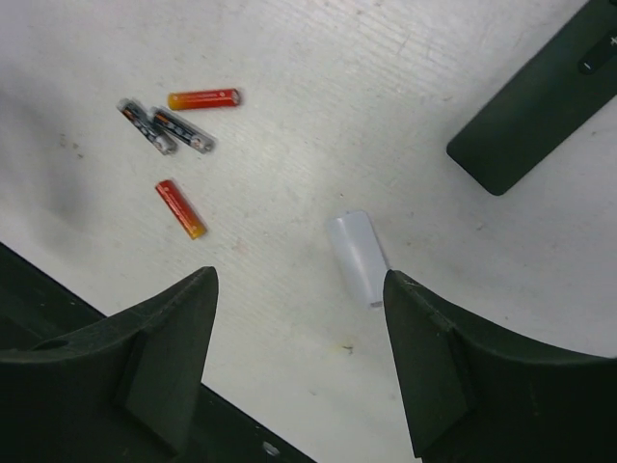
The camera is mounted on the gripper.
Compute the depth of the point at (574,136) in camera coordinates. I need it in millimeters. Return JSON.
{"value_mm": 185}
At which pixel can you see a small white cover, and how far away, in millimeters? Return JSON.
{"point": [355, 256], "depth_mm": 235}
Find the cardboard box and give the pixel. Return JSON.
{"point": null}
